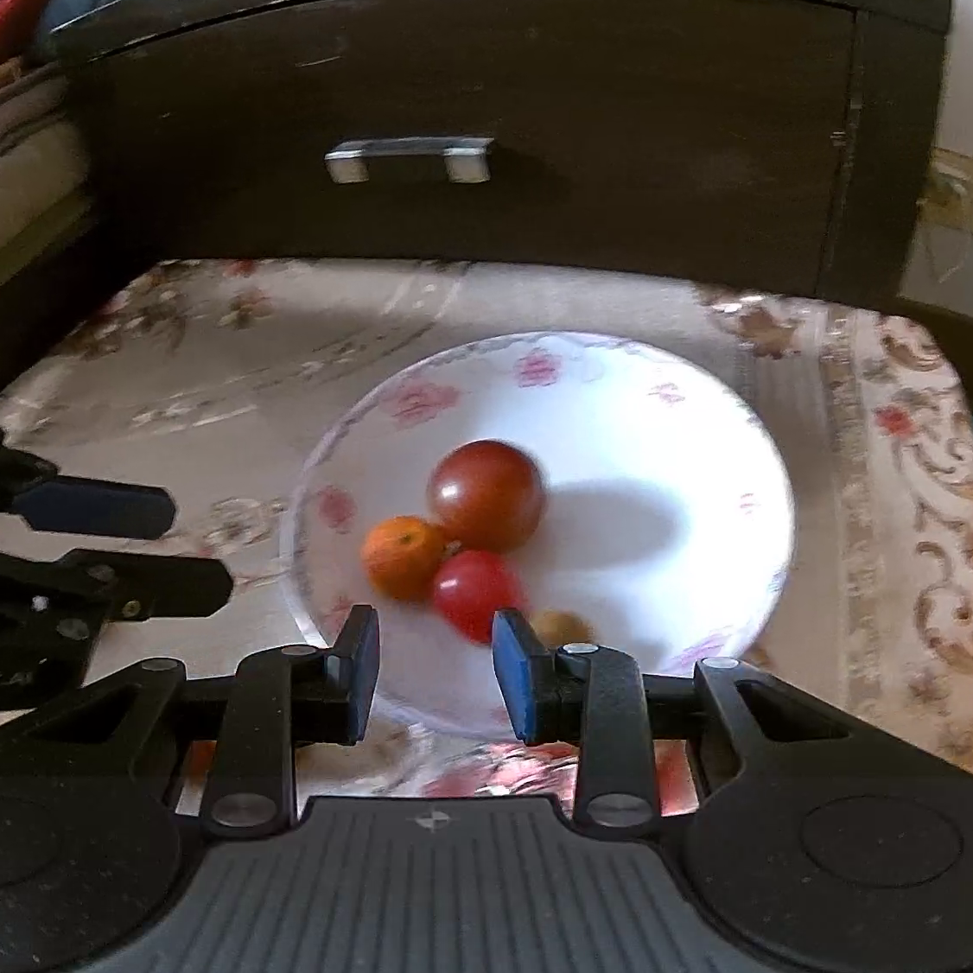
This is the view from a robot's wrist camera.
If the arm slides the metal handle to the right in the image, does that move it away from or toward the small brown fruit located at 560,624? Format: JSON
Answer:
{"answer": "toward"}
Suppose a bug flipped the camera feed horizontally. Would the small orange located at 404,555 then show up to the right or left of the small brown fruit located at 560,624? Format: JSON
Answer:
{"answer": "right"}
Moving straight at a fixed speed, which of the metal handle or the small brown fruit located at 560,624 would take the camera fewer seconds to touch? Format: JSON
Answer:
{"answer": "the small brown fruit"}
